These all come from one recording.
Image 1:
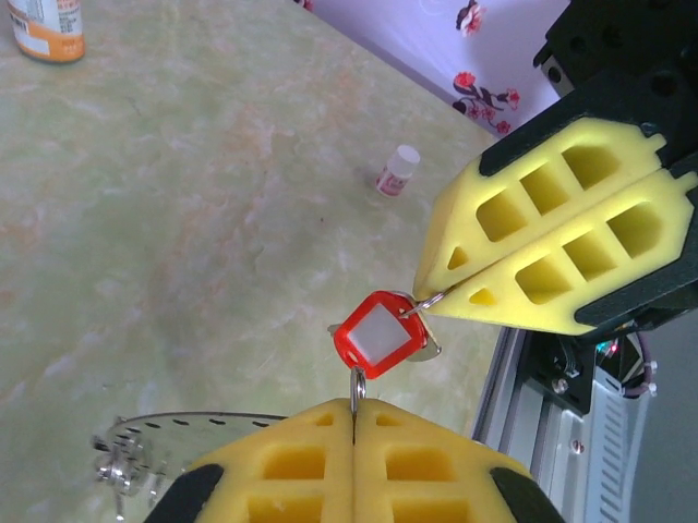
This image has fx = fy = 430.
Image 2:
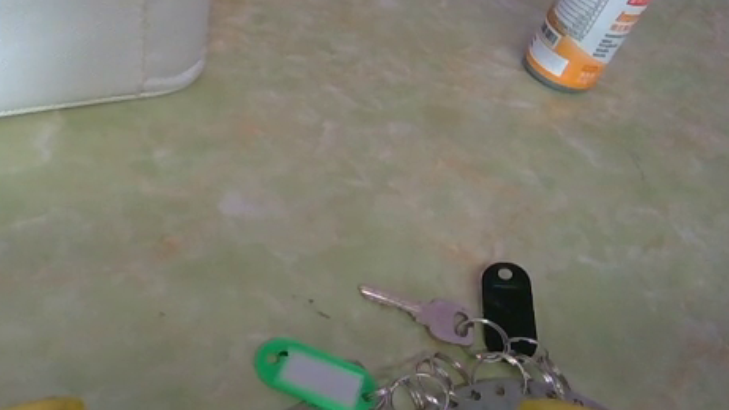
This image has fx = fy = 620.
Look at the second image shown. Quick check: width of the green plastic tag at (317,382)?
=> Something like 0.8 in.
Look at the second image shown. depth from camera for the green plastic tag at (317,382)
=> The green plastic tag at (317,382) sits about 9.5 in away.
